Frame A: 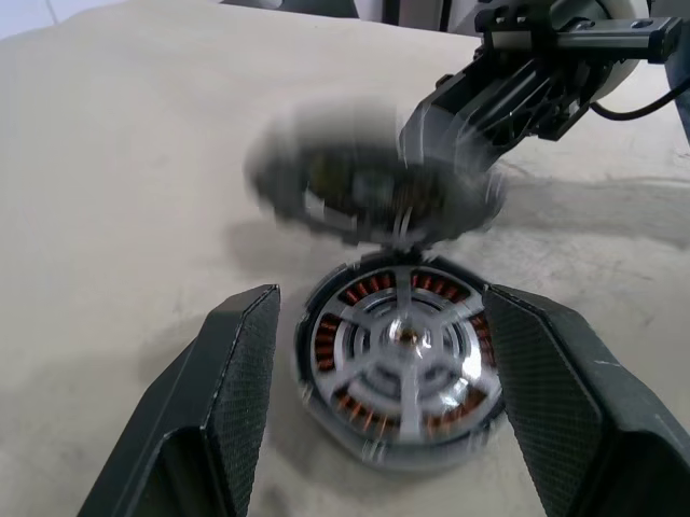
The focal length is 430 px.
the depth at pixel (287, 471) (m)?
0.148 m from the camera.
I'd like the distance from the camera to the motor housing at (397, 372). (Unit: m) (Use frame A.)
About 0.151 m.
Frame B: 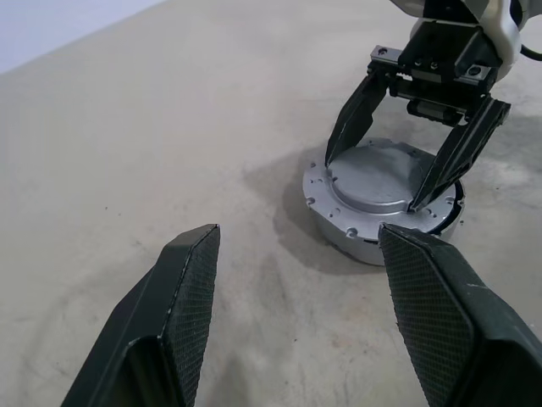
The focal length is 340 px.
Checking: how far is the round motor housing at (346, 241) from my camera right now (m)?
Roughly 0.200 m from the viewpoint.
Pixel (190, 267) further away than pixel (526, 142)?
no
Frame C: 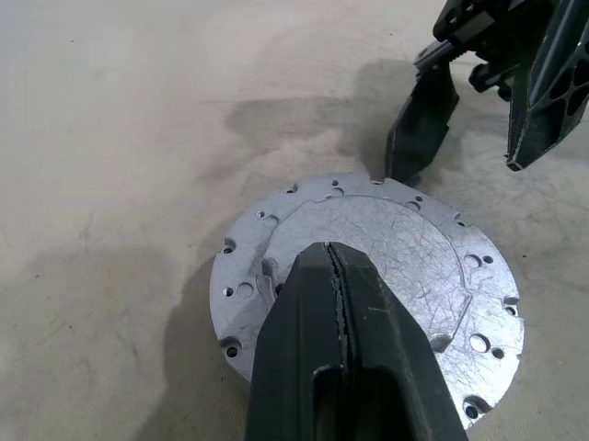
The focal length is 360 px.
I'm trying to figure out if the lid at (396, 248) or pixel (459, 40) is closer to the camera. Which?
The closer one is the lid at (396, 248).
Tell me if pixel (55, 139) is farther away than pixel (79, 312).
yes
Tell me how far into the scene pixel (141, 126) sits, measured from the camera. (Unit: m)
Pixel (141, 126) sits about 0.204 m away.
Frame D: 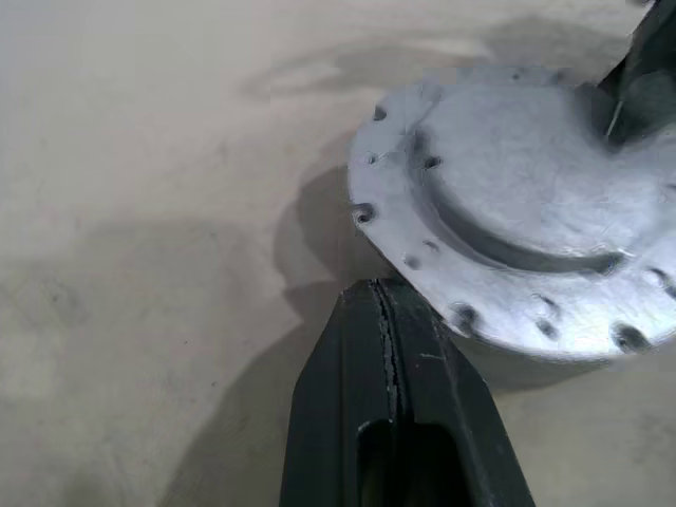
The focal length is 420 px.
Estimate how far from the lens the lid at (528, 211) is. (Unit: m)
0.092 m from the camera.
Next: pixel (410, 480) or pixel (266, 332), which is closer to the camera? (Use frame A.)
That would be pixel (266, 332).
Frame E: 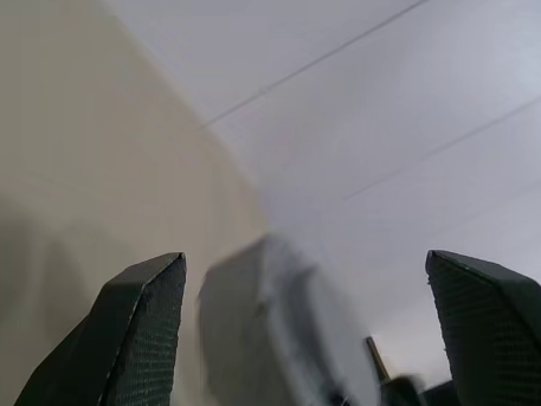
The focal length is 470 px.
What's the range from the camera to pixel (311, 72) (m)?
Approximately 0.717 m.
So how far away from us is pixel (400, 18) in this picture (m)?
Estimated at 0.683 m.
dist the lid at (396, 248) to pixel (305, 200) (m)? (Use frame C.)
I get 0.035 m.
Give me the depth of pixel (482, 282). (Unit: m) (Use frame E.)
Roughly 0.079 m.
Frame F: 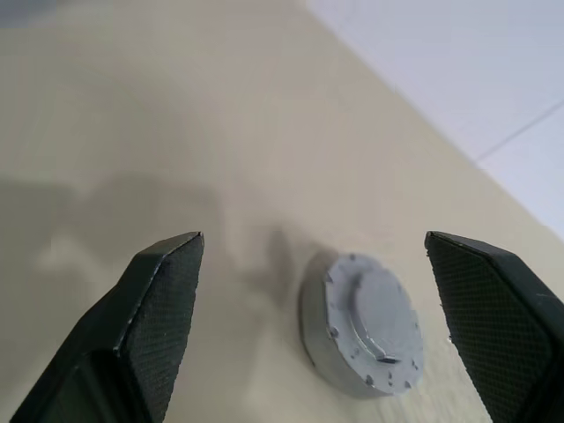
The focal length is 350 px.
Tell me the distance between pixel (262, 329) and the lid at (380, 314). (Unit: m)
Looks like 0.069 m.
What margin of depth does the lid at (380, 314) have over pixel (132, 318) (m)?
by 0.140 m
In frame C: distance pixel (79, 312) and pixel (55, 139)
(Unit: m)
Just about 0.114 m.
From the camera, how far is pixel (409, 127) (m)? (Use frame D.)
It's 0.115 m away.
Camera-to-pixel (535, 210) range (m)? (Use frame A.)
The camera is 0.266 m from pixel (535, 210).
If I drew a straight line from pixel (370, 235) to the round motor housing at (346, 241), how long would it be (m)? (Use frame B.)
It's about 0.015 m.
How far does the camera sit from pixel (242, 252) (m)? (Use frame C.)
The depth is 0.114 m.
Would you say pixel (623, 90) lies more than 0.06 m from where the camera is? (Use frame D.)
yes
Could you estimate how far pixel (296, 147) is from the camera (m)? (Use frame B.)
It's about 0.292 m away.
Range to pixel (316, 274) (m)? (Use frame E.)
Approximately 0.161 m.
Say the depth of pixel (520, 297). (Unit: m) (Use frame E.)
Close to 0.073 m.
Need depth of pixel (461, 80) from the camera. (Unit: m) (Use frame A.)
The camera is 0.180 m from pixel (461, 80).
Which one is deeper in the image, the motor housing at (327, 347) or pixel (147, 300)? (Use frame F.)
The motor housing at (327, 347) is further away.
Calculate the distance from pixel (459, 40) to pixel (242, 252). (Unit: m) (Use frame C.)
About 0.149 m, straight-line.
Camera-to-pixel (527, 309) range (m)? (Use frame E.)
Somewhere near 0.070 m.
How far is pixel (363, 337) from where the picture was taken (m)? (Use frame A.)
The camera is 0.159 m from pixel (363, 337).
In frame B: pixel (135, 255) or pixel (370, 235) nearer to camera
Going with pixel (370, 235).
